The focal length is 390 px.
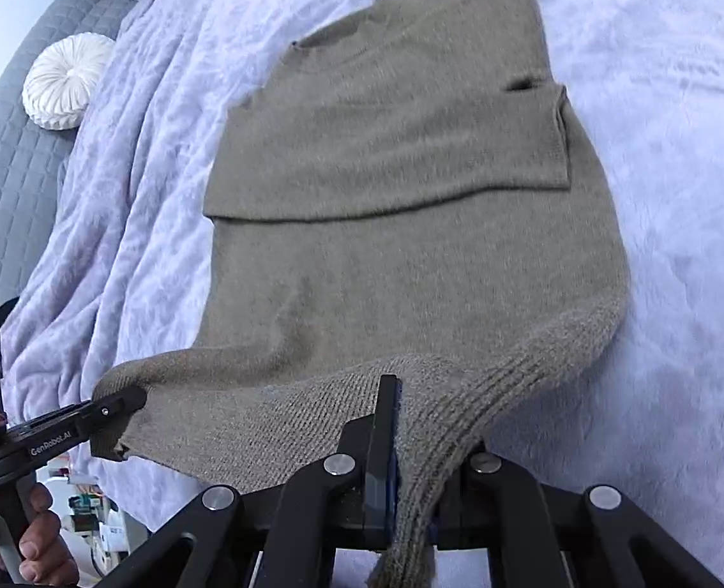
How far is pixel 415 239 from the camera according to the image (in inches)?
10.89

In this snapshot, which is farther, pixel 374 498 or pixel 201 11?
pixel 201 11

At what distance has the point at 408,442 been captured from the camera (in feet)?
0.275

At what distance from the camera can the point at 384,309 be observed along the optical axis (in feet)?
0.906

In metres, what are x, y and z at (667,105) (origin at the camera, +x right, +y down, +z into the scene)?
(0.202, -0.130, 0.183)

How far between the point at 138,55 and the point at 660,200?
1.137 meters

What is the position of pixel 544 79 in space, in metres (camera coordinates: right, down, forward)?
(0.132, -0.161, 0.239)

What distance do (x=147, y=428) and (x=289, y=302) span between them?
15.5 centimetres

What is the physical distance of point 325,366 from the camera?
0.290m

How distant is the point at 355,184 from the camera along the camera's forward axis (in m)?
0.321

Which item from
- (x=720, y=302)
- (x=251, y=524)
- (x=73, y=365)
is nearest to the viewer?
(x=251, y=524)

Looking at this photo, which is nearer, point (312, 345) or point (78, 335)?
point (312, 345)

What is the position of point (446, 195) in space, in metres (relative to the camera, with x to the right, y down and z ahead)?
(0.059, -0.070, 0.269)

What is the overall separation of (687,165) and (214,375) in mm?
362

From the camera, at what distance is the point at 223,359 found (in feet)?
0.959

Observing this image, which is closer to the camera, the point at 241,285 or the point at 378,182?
the point at 378,182

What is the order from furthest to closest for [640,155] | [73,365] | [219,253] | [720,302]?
[73,365] > [219,253] > [640,155] > [720,302]

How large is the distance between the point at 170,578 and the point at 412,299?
0.754 feet

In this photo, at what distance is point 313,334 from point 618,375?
217 millimetres

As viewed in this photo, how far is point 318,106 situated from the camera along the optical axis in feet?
1.222

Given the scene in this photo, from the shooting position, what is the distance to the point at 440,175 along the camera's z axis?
276mm

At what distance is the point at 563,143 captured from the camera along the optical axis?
22.2cm

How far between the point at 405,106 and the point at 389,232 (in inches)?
4.64
